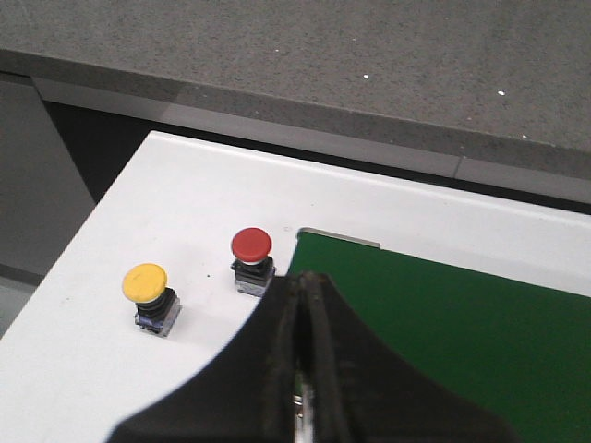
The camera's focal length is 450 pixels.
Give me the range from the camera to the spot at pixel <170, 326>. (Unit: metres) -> about 0.446 m
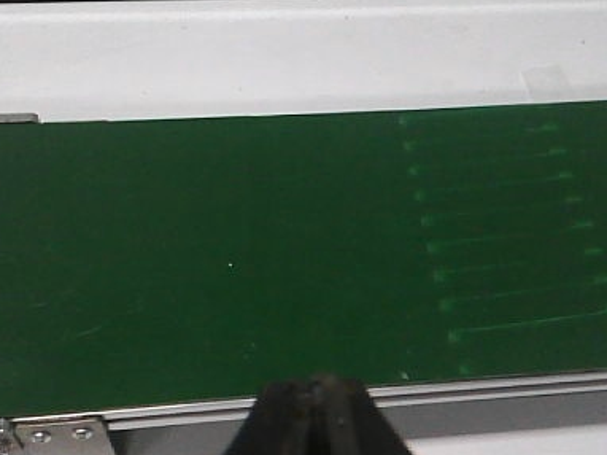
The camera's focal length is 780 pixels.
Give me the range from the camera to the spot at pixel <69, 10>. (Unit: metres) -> about 0.524 m
